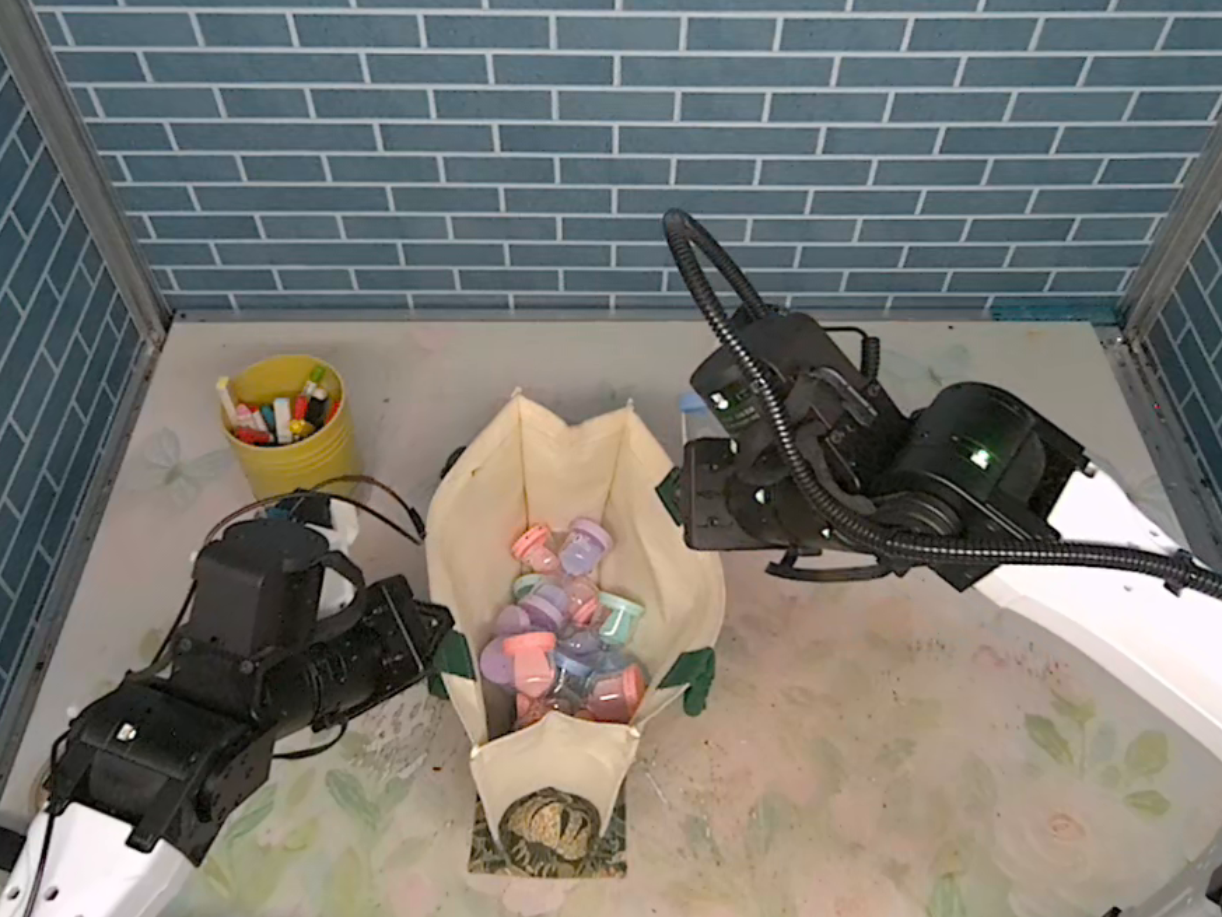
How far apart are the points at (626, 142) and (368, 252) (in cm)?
33.2
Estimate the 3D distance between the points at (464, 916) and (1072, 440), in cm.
61.3
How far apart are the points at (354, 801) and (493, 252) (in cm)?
61.6
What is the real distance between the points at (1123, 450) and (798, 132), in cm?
49.9
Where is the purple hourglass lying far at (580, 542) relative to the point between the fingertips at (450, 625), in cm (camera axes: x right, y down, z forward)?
8.8, -3.2, 21.0
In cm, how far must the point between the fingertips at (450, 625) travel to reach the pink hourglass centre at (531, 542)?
23.6
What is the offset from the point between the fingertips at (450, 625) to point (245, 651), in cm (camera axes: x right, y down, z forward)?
-7.4, -3.0, -20.8
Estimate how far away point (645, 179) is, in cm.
112.2
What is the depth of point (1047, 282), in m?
1.243
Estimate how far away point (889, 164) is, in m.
1.110
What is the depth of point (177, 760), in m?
0.489
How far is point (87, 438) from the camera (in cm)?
112.7
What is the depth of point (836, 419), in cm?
48.2
